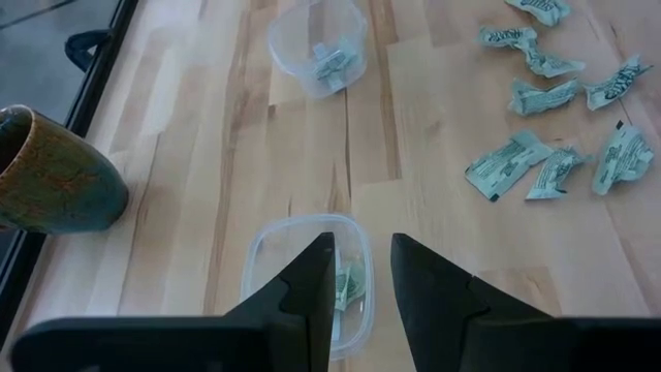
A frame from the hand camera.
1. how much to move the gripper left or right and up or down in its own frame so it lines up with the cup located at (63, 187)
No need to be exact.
Left 24 centimeters, down 4 centimeters.
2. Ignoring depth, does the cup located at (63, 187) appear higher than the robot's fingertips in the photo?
Yes.
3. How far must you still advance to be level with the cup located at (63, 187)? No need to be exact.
Roughly 17 centimeters.
